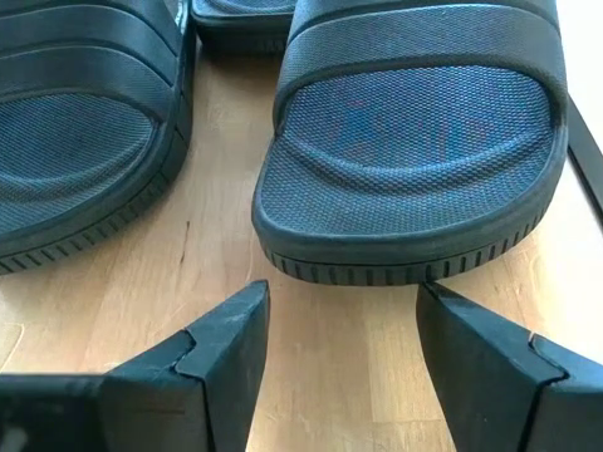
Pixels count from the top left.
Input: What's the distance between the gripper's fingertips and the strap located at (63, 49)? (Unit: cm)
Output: 13.5 centimetres
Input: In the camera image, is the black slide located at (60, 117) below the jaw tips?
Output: no
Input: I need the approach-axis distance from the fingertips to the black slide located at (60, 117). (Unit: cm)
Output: 8.4 centimetres
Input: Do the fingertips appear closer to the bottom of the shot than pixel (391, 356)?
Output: no
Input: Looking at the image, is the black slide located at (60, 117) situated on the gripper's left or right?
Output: left
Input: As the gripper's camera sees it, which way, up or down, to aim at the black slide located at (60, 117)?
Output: up
